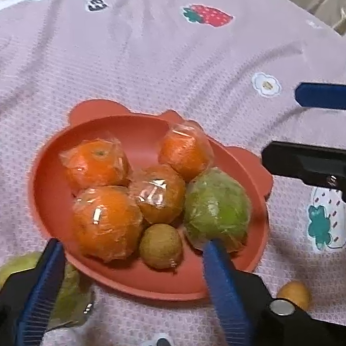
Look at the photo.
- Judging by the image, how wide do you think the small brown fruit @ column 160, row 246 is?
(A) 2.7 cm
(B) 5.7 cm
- A
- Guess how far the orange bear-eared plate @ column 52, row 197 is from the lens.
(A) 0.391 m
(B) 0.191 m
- B
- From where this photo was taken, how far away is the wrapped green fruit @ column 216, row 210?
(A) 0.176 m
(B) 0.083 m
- A
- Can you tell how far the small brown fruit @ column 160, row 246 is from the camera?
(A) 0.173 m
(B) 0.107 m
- A
